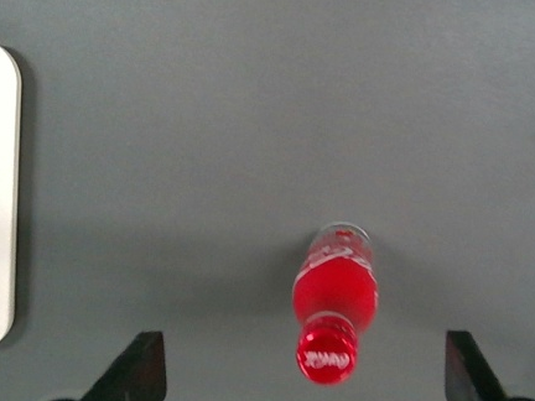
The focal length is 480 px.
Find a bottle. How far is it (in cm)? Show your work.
Position in the image: (333, 293)
Edges: (292, 303), (377, 303)
Size in pixels = 377 - 292 = 85 px
Physical size ≈ 5.0 cm
Distance = focal length × physical size / size in pixels = 480 × 5.0 / 85 = 28.2 cm
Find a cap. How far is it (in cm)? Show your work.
Position in the image: (328, 337)
Edges: (326, 314), (326, 384)
Size in pixels = 384 - 314 = 70 px
Physical size ≈ 3.1 cm
Distance = focal length × physical size / size in pixels = 480 × 3.1 / 70 = 21.3 cm
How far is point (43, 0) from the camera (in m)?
0.388
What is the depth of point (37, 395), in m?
0.422
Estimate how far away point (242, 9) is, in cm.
38.4
